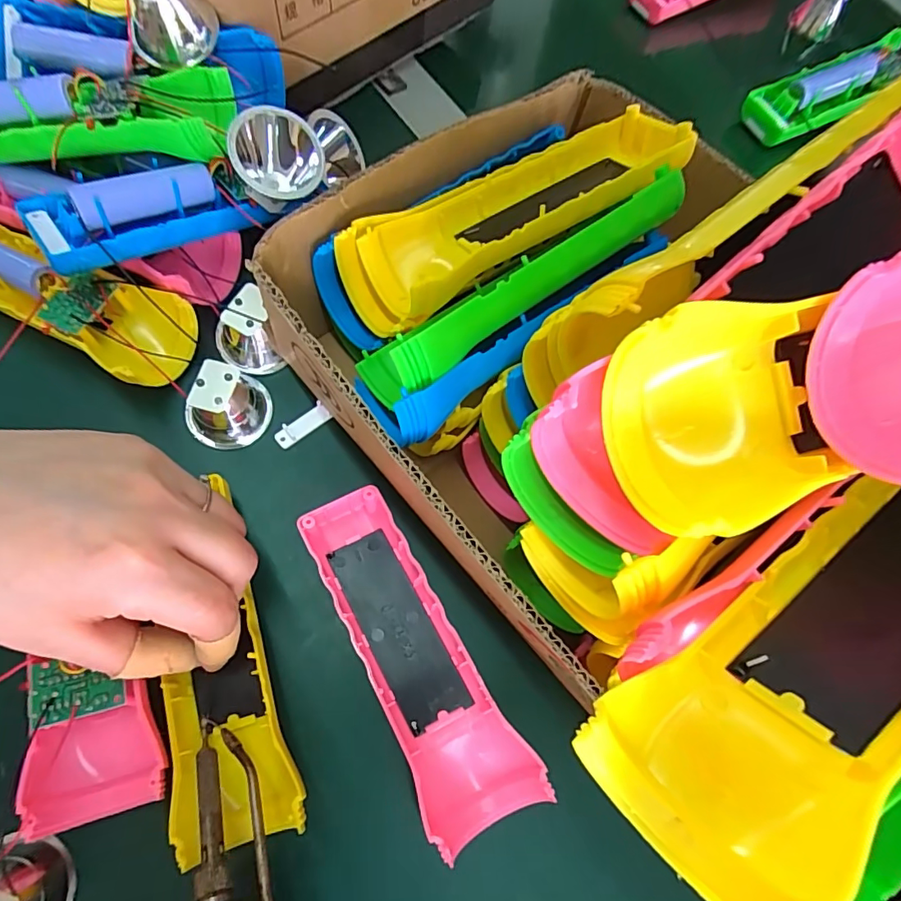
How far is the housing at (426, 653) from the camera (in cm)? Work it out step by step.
Edge pixels: (335, 498), (496, 822)
Real size ~ 16.2 cm
Size in pixels = sqrt((496 - 335)**2 + (822 - 498)**2) = 362 px
Focal length ~ 500 px
Distance from the camera = focal length * real size / size in pixels = 500 * 16.2 / 362 = 22.4 cm
